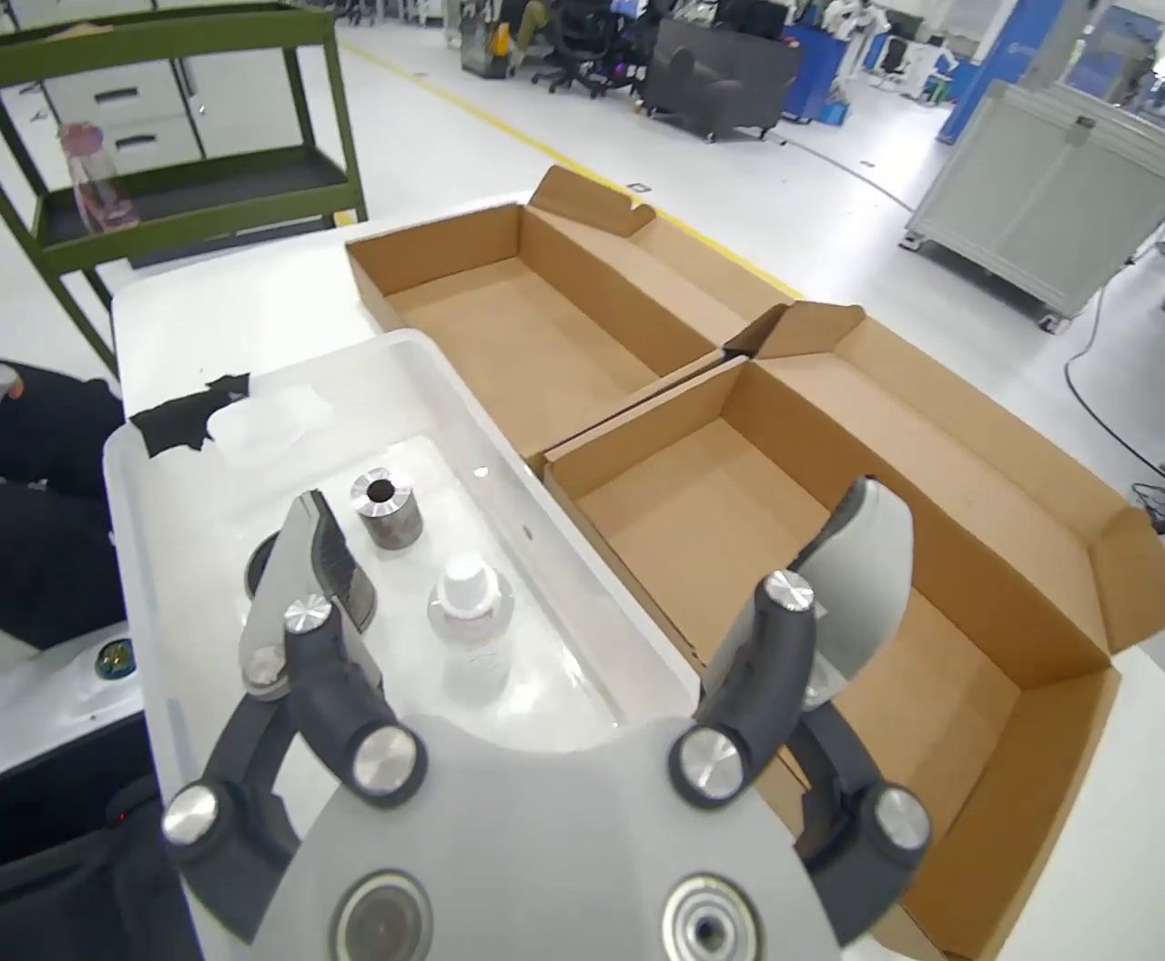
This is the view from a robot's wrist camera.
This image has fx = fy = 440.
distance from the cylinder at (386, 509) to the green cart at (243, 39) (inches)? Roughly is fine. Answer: Approximately 39 in.
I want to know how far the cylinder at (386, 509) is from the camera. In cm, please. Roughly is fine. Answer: Close to 28 cm.
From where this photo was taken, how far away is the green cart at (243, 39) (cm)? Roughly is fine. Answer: 69 cm from the camera.
